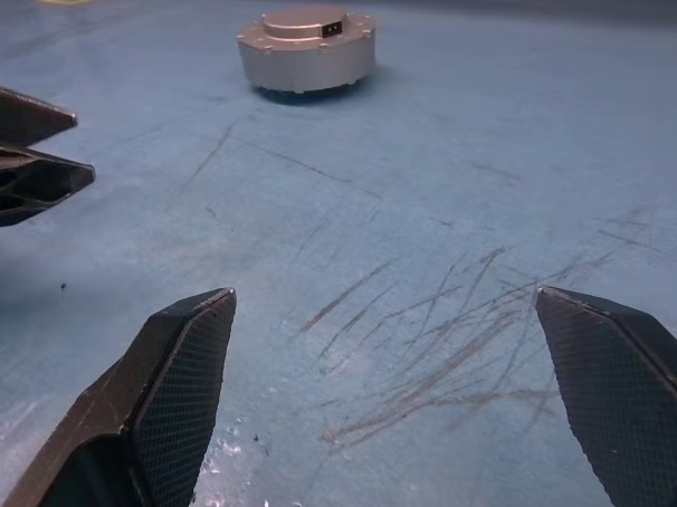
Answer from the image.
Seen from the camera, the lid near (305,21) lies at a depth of 28.4cm.
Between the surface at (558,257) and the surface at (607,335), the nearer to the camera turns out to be the surface at (607,335).
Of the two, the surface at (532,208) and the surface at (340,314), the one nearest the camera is the surface at (340,314).
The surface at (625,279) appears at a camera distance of 16.5cm.
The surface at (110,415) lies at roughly 6.0cm from the camera.
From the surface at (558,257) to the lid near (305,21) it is 21.6cm.
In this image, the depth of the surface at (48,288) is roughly 17.9cm.
